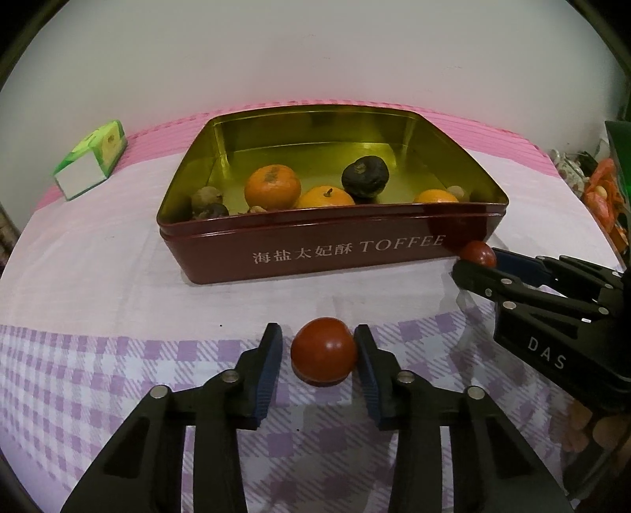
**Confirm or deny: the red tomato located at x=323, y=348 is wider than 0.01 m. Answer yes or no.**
Yes.

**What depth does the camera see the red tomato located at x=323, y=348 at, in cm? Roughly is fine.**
It's roughly 10 cm from the lens.

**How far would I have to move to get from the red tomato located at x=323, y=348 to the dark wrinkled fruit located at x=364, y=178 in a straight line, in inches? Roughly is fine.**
About 5 in.

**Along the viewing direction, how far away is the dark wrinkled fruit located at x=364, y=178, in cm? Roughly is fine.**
Close to 18 cm.

